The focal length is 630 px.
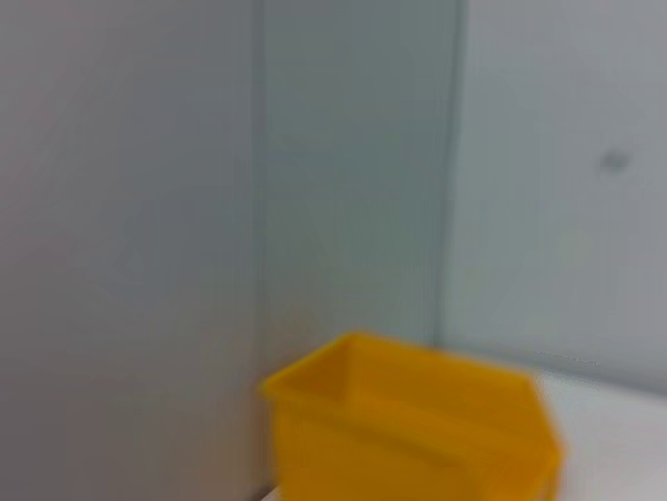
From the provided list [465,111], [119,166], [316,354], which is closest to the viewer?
[119,166]

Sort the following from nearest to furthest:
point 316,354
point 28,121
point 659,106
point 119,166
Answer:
1. point 28,121
2. point 119,166
3. point 316,354
4. point 659,106

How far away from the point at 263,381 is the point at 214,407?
0.204ft

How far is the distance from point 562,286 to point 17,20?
27.12 inches

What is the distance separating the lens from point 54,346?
1.252 ft

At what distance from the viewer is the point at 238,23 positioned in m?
0.472

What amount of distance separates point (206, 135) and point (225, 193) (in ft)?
0.158

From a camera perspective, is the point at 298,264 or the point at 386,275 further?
the point at 386,275

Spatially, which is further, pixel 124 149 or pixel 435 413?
pixel 435 413

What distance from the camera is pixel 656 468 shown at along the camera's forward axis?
0.605 meters

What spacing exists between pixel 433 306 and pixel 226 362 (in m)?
0.423

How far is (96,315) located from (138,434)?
0.099 m

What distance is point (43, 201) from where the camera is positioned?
1.187 feet

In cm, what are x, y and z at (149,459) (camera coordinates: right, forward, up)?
(-12.7, 46.0, -14.9)

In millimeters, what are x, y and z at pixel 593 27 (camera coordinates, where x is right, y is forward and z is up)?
(303, 727, 256)

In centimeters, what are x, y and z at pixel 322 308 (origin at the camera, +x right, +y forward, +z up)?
(-0.4, 62.8, -5.5)

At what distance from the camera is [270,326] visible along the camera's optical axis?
55.9cm

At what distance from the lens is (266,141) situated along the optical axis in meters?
0.518

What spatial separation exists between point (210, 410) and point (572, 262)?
1.678ft

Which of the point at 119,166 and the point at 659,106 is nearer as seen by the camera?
the point at 119,166

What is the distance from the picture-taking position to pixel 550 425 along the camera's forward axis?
53.0cm

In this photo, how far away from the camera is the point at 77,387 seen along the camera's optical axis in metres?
0.400

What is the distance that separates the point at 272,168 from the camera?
530 millimetres
